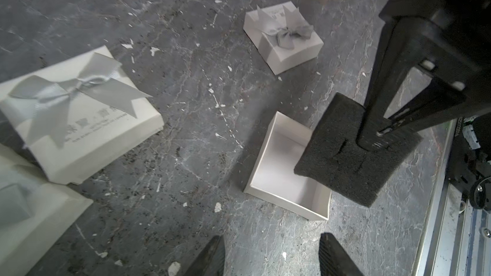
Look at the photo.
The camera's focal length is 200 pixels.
If this image were projected onto a see-through screen, is the large bow-topped box at (81,114) on the right or left for viewers on the projector's side?
=> left
Would the large bow-topped box at (81,114) appear on the right or left if this photo were shown mirrored?
=> right
